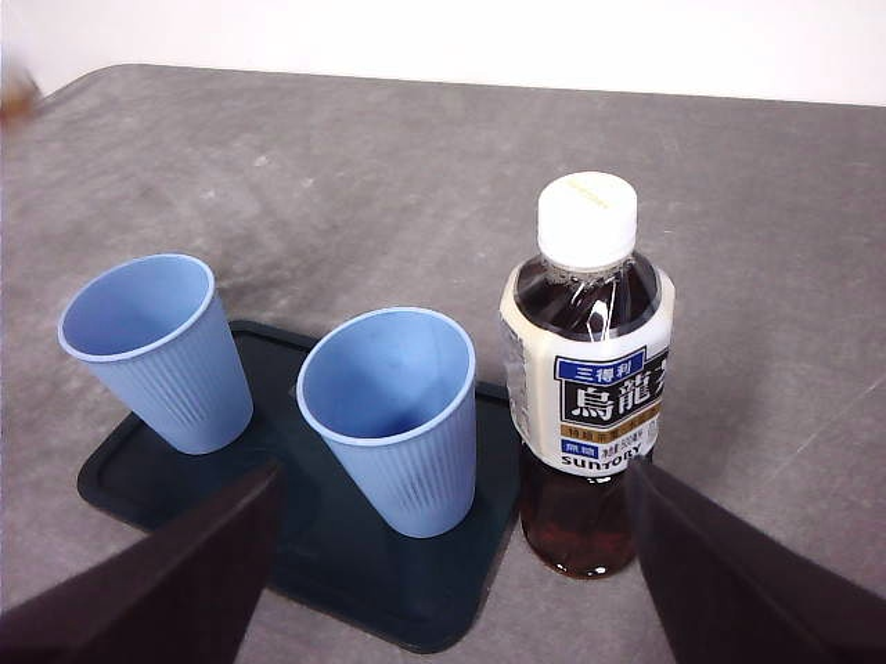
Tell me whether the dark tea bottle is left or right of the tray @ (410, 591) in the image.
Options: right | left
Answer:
right
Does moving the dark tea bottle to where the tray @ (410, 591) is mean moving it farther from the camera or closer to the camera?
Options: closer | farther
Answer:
farther
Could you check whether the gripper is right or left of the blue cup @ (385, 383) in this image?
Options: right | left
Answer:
right
